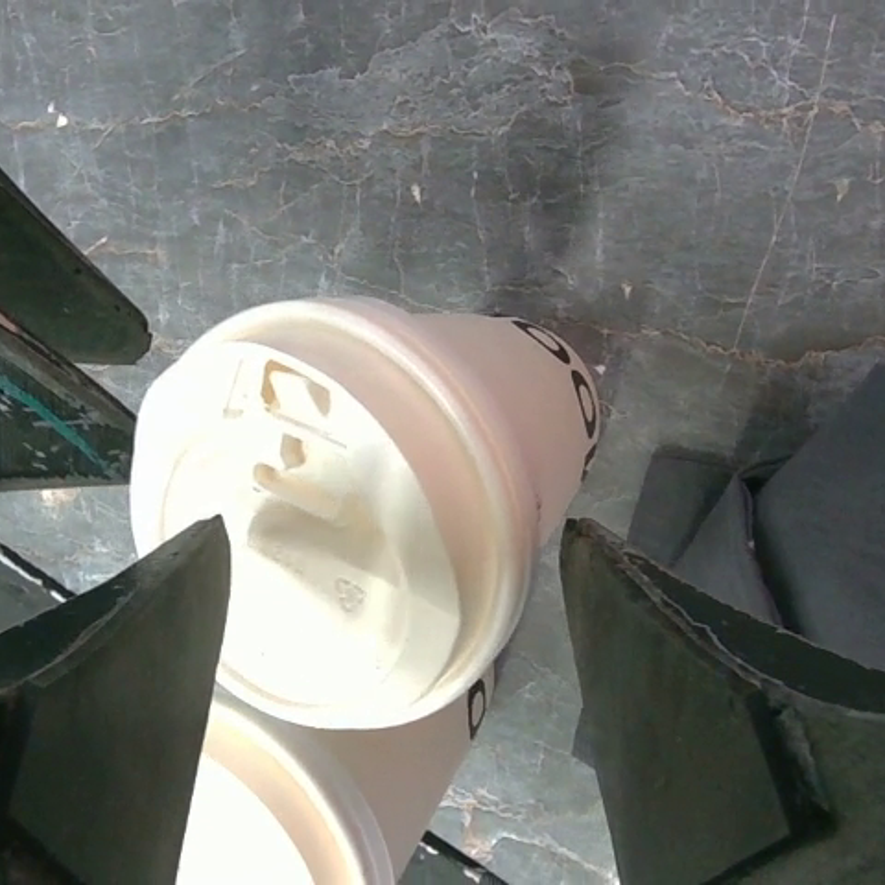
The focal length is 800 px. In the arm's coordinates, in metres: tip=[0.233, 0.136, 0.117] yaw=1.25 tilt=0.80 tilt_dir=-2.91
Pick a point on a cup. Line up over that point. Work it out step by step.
Cup: at (380, 432)
Where the gripper would land: (393, 534)
Gap right in the picture ≈ 0.006 m
Gap up in the picture ≈ 0.023 m
Picture right, in the arm's axes = (cos(yaw), sin(yaw)) = (cos(1.25), sin(1.25)) = (0.315, 0.949)
Picture up, in the arm's axes = (-sin(yaw), cos(yaw)) = (-0.949, 0.315)
Move = gap right × picture right + gap up × picture up = 0.006 × (0.315, 0.949) + 0.023 × (-0.949, 0.315) = (-0.020, 0.013) m
Goal = tip + move = (0.233, 0.136) + (-0.020, 0.013) = (0.213, 0.149) m
Distance to move = √((-0.020)² + 0.013²) = 0.024 m
Already lined up (within 0.02 m)? 0.024 ≥ 0.02, so no
